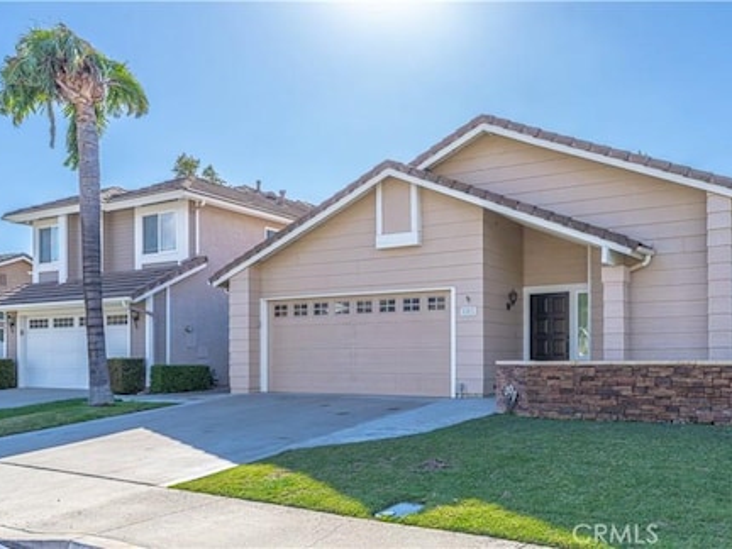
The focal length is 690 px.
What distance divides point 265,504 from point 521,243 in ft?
31.5

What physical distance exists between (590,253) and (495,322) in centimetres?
249

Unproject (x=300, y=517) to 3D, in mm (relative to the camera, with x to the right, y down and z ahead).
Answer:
(-573, 2174, 6262)

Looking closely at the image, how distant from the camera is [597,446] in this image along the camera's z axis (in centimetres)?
793

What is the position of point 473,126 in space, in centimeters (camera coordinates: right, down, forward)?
(233, -320, 1471)

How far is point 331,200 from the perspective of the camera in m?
14.9

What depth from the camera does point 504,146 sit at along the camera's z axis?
1467cm

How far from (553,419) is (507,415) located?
765 millimetres

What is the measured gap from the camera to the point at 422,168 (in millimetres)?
15496

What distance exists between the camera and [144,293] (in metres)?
19.0

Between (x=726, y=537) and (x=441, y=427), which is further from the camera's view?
(x=441, y=427)

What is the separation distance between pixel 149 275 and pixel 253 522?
15302 mm

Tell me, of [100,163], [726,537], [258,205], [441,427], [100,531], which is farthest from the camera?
[258,205]

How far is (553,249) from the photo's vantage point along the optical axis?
14.5 metres

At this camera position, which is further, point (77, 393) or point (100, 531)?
point (77, 393)

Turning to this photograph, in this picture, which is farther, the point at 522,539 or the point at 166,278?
the point at 166,278

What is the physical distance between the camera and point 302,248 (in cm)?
1597

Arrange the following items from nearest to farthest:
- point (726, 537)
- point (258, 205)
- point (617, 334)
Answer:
point (726, 537) → point (617, 334) → point (258, 205)

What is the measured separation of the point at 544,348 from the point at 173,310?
34.5ft

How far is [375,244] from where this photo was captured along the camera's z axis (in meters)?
14.7

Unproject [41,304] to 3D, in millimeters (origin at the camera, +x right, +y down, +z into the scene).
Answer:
(-9369, 861, 21137)

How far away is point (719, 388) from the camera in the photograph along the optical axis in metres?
9.25

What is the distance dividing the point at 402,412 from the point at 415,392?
2241mm
